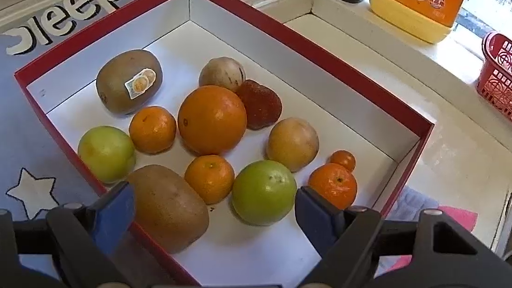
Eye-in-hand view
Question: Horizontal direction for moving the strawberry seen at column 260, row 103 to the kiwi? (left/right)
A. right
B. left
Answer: B

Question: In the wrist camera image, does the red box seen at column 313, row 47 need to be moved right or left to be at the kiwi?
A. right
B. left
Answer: B

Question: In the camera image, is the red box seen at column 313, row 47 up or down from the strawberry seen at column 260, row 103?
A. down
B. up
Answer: B

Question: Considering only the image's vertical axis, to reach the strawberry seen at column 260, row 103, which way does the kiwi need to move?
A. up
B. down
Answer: A

